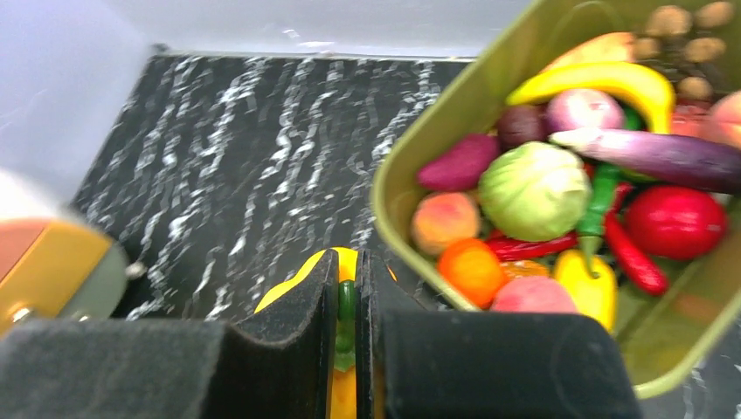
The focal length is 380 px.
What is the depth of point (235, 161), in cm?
62.7
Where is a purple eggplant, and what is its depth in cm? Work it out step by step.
Position in the image: (690, 161)
Edge pixels: (643, 173), (652, 132)
Span in the image = sqrt((652 - 643)**2 + (173 - 132)**2) = 42 px
True span ~ 3.7 cm
Distance from the camera = focal length * true span / span in the image = 380 * 3.7 / 42 = 33.5 cm
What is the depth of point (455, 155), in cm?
40.0
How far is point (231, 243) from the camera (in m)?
0.569
